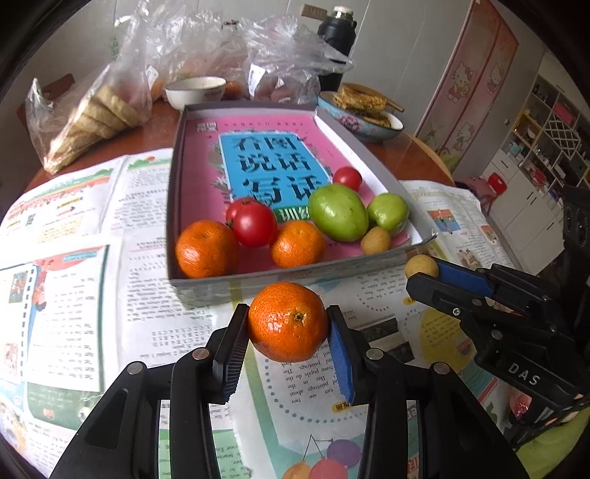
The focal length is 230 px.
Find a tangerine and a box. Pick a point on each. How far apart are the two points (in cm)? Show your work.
Tangerine: pixel (288, 321), depth ~ 9.4 cm
Box: pixel (295, 275), depth ~ 14.2 cm
Difference in the image plane ~ 1.6 cm
Depth difference = 14.2 - 9.4 = 4.8 cm
Straight-line distance = sqrt(difference in the image plane**2 + depth difference**2) = sqrt(1.6**2 + 4.8**2) = 5.1 cm
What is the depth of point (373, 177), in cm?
25.9
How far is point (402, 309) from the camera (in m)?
0.18
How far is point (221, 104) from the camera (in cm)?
29.0
